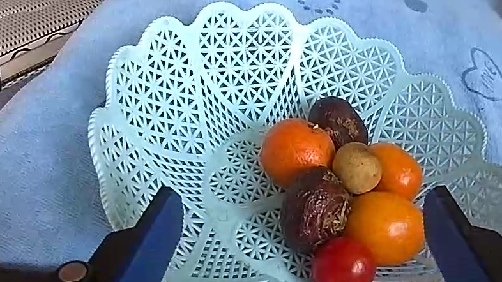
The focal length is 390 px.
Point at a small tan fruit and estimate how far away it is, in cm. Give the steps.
Location: (355, 164)
Endpoints: (342, 146), (373, 188)
Apparent size = √((373 − 342)² + (188 − 146)²) = 52 px
Real size ≈ 2.6 cm
Distance = focal length × real size / apparent size = 390 × 2.6 / 52 = 19.5 cm
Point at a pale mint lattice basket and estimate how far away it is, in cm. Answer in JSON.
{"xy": [195, 95], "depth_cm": 21.8}
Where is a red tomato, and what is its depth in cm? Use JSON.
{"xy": [341, 265], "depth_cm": 15.8}
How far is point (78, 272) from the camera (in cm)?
6.8
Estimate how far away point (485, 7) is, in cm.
48.4
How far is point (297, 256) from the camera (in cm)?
18.1
